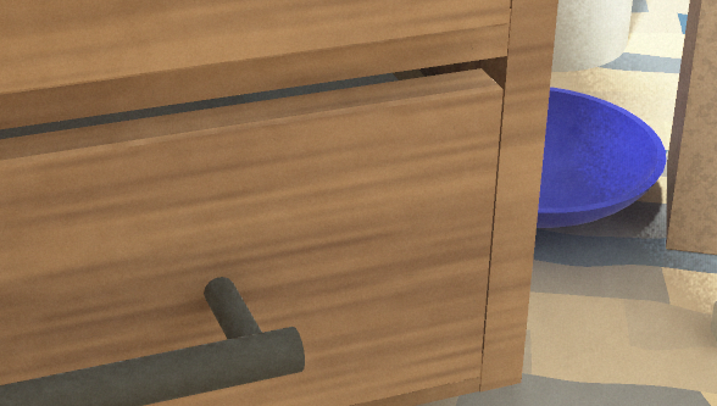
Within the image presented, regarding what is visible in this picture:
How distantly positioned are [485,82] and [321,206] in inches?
2.06

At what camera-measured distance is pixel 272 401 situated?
0.425 m

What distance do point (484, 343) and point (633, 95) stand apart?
0.696 ft

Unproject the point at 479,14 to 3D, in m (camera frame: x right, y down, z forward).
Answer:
(0.030, -0.046, 0.390)

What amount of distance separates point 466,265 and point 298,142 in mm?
66

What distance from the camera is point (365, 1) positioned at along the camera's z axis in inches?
14.81

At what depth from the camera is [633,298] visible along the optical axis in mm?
513

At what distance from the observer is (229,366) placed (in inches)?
14.54

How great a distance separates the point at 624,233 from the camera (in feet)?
1.796

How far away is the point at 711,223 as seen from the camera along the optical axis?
531 mm

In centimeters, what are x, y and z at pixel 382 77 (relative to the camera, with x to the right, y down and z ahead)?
(0.7, -3.6, 45.4)

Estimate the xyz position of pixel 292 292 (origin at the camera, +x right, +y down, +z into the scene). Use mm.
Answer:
(-17, 23, 410)

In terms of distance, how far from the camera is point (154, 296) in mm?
395

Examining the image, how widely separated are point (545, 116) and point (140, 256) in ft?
0.380

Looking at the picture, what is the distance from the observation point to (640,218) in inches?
21.90

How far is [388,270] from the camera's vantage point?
0.418 metres
